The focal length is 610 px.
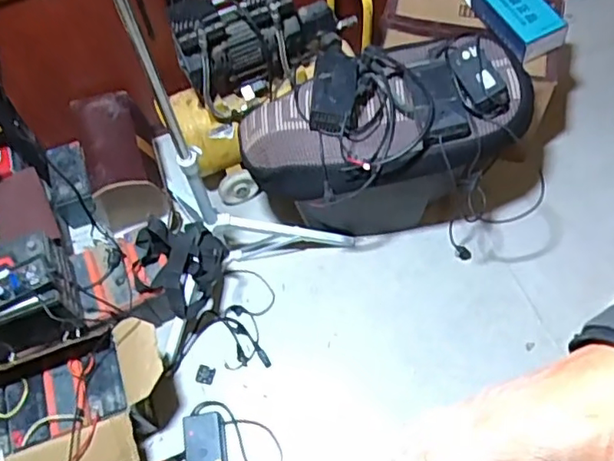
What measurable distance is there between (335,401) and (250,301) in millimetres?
304

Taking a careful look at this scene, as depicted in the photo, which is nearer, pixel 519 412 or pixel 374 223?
pixel 519 412

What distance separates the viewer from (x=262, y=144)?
1.253 meters

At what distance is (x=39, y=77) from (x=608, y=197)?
1.387m

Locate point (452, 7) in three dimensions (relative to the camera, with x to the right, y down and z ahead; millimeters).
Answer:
(349, -535, 1463)

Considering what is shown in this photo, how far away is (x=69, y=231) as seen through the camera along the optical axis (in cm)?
150.0

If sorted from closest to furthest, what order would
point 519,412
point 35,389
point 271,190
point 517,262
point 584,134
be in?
point 519,412 < point 35,389 < point 271,190 < point 517,262 < point 584,134

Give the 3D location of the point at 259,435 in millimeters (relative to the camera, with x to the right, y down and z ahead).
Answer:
(-102, 442, 1317)

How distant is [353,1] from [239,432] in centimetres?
98.5

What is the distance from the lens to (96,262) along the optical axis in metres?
1.341

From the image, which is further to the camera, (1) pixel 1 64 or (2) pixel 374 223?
(2) pixel 374 223

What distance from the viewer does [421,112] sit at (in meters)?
1.190

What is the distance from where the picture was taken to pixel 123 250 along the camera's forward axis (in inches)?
53.41

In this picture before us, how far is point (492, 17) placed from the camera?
1396mm

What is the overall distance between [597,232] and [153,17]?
116.1cm

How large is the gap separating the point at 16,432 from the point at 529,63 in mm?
1308

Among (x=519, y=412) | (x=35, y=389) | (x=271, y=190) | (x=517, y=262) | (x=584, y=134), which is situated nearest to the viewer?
(x=519, y=412)

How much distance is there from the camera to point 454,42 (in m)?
1.268

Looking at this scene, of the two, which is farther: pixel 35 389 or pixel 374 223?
pixel 374 223

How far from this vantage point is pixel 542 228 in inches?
59.44

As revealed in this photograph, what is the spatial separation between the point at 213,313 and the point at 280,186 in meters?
0.370

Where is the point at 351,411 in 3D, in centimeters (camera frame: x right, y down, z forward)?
(9.8, 39.6, 133.6)

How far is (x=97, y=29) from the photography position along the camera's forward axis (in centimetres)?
127.0
